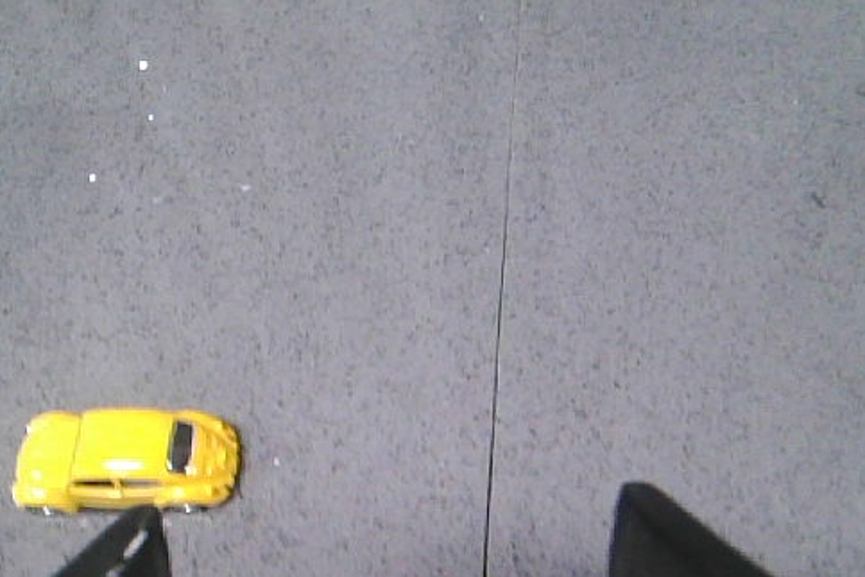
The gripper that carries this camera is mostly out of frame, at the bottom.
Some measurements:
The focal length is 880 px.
hand lateral shift for the yellow beetle:
4.7 inches left
the yellow beetle camera distance:
15.8 inches
